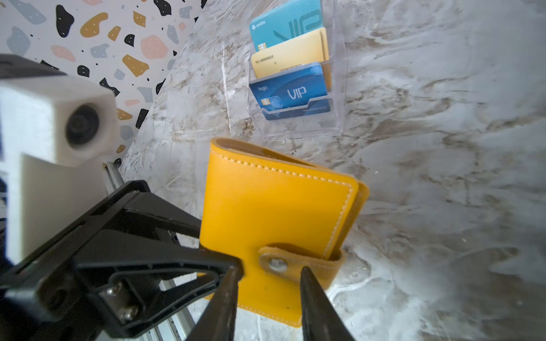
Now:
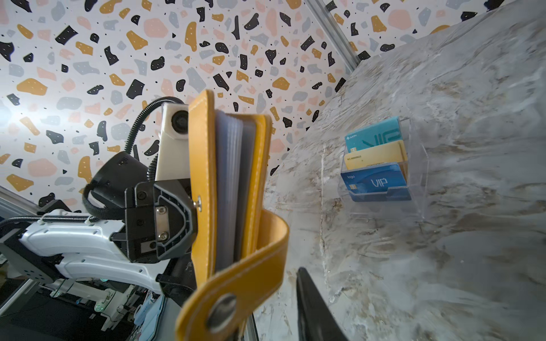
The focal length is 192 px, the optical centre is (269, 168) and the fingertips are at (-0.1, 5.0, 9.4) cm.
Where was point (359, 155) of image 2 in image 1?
[271, 54]
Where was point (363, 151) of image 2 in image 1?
[276, 49]
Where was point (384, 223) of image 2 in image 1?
[301, 142]
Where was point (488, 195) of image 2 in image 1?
[401, 98]
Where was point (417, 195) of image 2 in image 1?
[338, 104]
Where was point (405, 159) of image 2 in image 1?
[327, 57]
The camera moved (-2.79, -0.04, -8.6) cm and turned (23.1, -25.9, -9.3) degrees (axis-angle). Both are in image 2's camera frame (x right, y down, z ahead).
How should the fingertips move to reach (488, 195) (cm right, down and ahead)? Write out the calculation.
Match in image 1: (401, 98)
Lens distortion: small
Corrected for the turn = (401, 98) rotated by (-23.1, 25.9, 9.3) degrees = (599, 206)
Disparity in x = 599 - 488 = 111 px
Pixels from centre = 599 - 269 = 330 px
Depth = (focal length * move right - pixels from centre * move ahead) / disparity = (192 * (-2.79) - 330 * (-8.6)) / 111 = (-535.68 - (-2838)) / 111 = 2302.32 / 111 = 20.7 cm
Right of the camera ~ 23.8 cm
Down from the camera ~ 2.8 cm
Offset = (right, down, depth) - fingertips = (23.8, 2.8, 20.7) - (-0.1, 5.0, 9.4) = (23.9, -2.2, 11.3) cm
Between the fingers? no
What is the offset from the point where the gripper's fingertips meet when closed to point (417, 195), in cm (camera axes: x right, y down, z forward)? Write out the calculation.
Match in image 1: (338, 104)
Lens distortion: small
Corrected for the turn = (338, 104) rotated by (-23.1, 25.9, 9.3) degrees = (465, 201)
Disparity in x = 465 - 417 = 48 px
Pixels from centre = 465 - 269 = 196 px
Depth = (focal length * move right - pixels from centre * move ahead) / disparity = (192 * (-2.79) - 196 * (-8.6)) / 48 = (-535.68 - (-1685.6)) / 48 = 1149.92 / 48 = 24.0 cm
Right of the camera ~ 18.7 cm
Down from the camera ~ 3.1 cm
Offset = (right, down, depth) - fingertips = (18.7, 3.1, 24.0) - (-0.1, 5.0, 9.4) = (18.8, -1.9, 14.6) cm
Between the fingers? no
